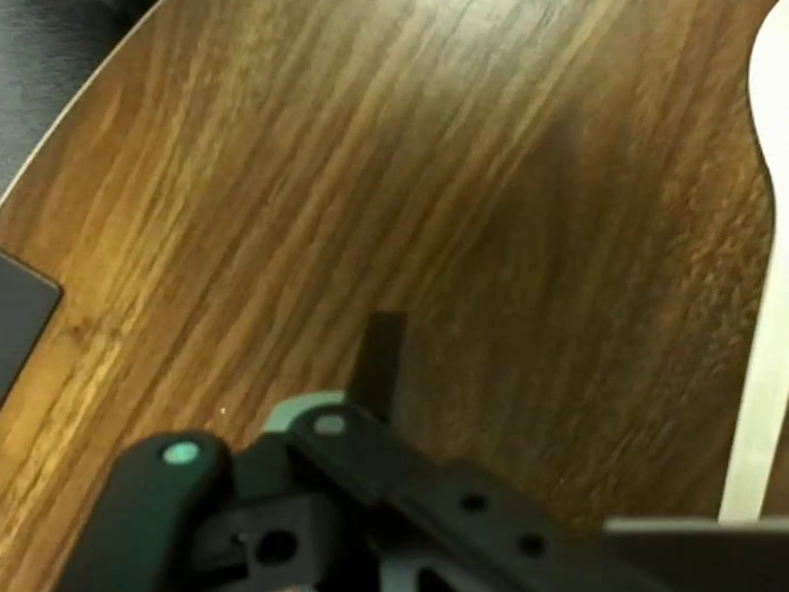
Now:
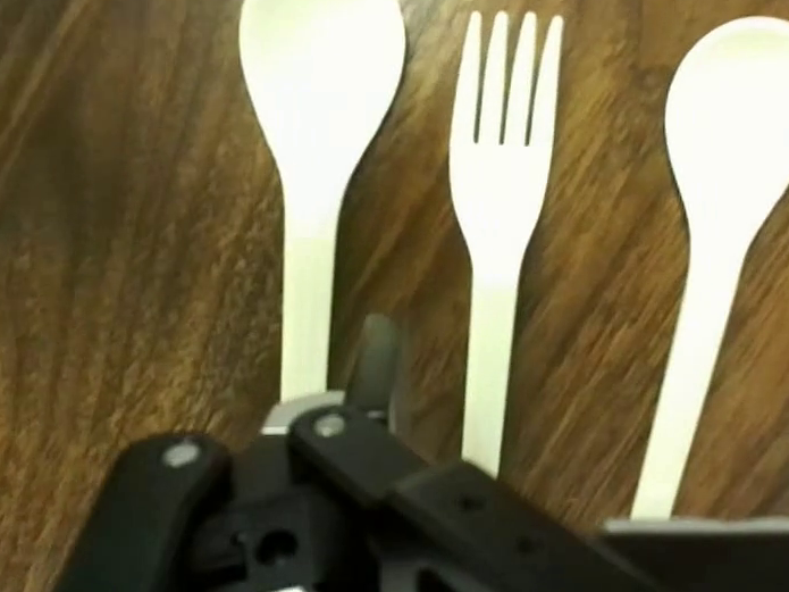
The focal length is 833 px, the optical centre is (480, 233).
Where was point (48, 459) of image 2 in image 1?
[505, 458]
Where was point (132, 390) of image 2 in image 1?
[592, 397]
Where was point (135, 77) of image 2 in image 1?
[632, 98]
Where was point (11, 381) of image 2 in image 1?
[482, 385]
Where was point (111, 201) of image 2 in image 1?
[595, 216]
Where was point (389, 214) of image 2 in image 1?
out of view
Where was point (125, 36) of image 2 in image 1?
[628, 59]
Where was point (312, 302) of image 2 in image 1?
out of view
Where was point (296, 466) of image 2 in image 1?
on the gripper
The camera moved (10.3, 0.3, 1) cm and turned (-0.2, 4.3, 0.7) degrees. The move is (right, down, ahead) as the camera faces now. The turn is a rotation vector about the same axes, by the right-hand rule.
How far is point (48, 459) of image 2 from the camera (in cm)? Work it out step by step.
Same point in image 1: (505, 458)
Lens distortion: small
With the camera's turn undone = (505, 458) rotated by (0.2, -4.3, -0.7) degrees = (445, 455)
Parallax in x = 445 - 48 = 397 px
Pixels from centre = 445 - 480 = -35 px
Depth = (focal length · move right - pixels from centre · move ahead) / parallax = (833 · 10.3 - (-35) · 1) / 397 = (8579.9 - (-35)) / 397 = 8614.9 / 397 = 21.7 cm
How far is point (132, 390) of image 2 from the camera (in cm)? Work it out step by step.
Same point in image 1: (592, 397)
Lens distortion: small
With the camera's turn undone = (592, 397) rotated by (0.2, -4.3, -0.7) degrees = (531, 392)
Parallax in x = 531 - 132 = 399 px
Pixels from centre = 531 - 480 = 51 px
Depth = (focal length · move right - pixels from centre · move ahead) / parallax = (833 · 10.3 - 51 · 1) / 399 = (8579.9 - 51) / 399 = 8528.9 / 399 = 21.4 cm
